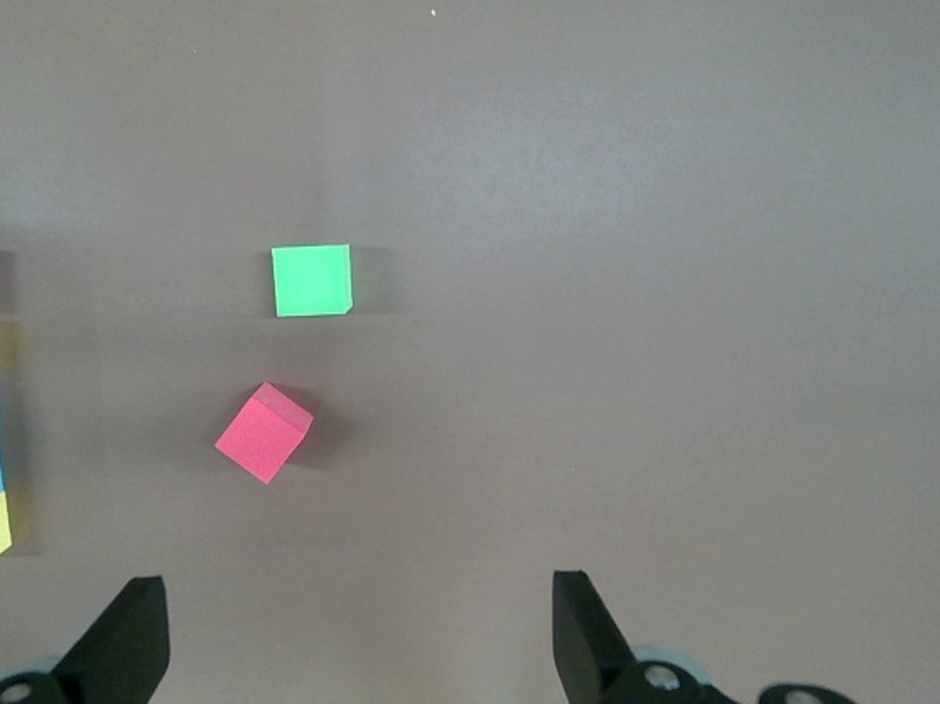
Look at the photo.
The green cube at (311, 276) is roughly six centimetres across.
